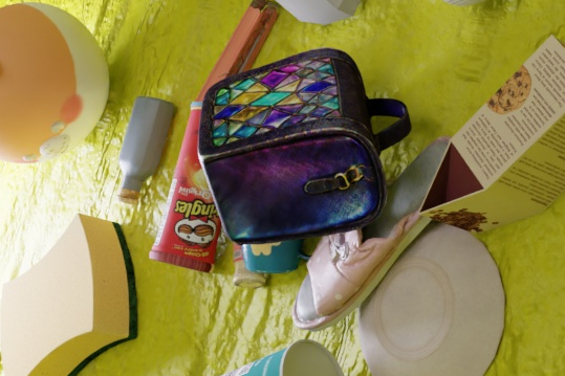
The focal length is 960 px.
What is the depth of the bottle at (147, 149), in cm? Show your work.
Edges: (158, 98), (127, 203)
True span across the view ≈ 16.3 cm
Span in pixels = √((158 - 127)² + (203 - 98)²) = 109 px
Depth = focal length · true span / span in pixels = 960 · 16.3 / 109 = 143.6 cm
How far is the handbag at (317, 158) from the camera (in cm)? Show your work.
Edges: (198, 131), (410, 131)
True span across the view ≈ 23.1 cm
Span in pixels = 410 - 198 = 212 px
Depth = focal length · true span / span in pixels = 960 · 23.1 / 212 = 104.6 cm
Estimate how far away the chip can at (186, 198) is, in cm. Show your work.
Edges: (200, 102), (155, 260)
True span across the view ≈ 21.8 cm
Span in pixels = √((200 - 155)² + (260 - 102)²) = 164 px
Depth = focal length · true span / span in pixels = 960 · 21.8 / 164 = 127.6 cm
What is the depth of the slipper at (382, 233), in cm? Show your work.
Edges: (445, 155), (292, 309)
True span across the view ≈ 23.4 cm
Span in pixels = √((445 - 292)² + (309 - 155)²) = 217 px
Depth = focal length · true span / span in pixels = 960 · 23.4 / 217 = 103.5 cm
